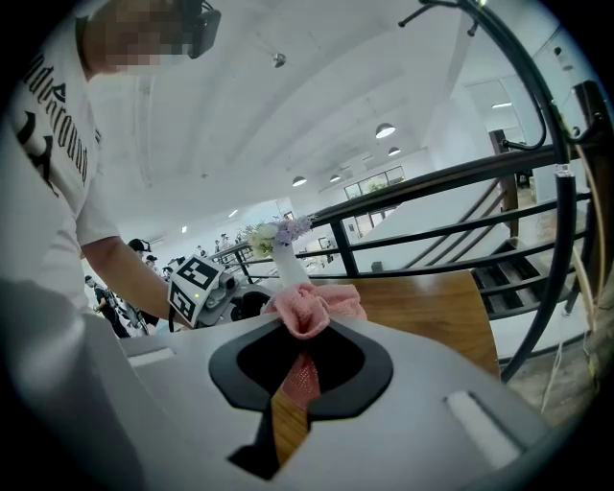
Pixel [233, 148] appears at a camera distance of 319.0cm.
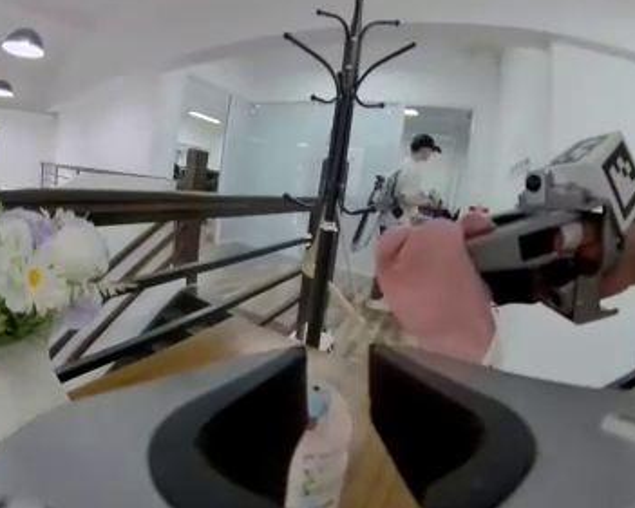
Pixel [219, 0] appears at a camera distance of 175.0cm.
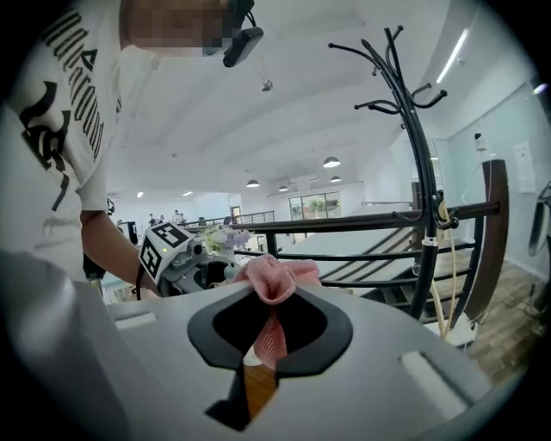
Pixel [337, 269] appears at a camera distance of 197.6cm.
